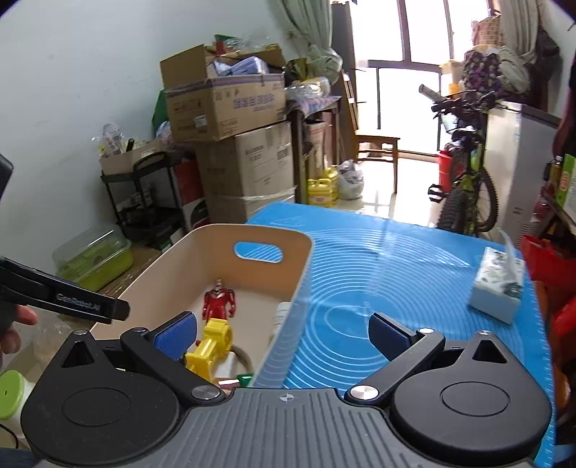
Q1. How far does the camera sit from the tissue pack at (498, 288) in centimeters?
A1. About 32.1 cm from the camera.

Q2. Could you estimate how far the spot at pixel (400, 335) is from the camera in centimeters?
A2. 10.0 cm or so.

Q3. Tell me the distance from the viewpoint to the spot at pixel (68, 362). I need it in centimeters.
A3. 6.2 cm from the camera.

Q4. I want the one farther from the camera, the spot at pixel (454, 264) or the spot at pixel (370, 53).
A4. Farther: the spot at pixel (370, 53)

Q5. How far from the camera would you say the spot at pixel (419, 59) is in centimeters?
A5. Depth: 209.0 cm.

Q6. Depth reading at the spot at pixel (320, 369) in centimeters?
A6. It's roughly 32.0 cm from the lens.

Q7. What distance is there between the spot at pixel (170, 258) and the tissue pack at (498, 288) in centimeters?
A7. It comes to 50.0 cm.

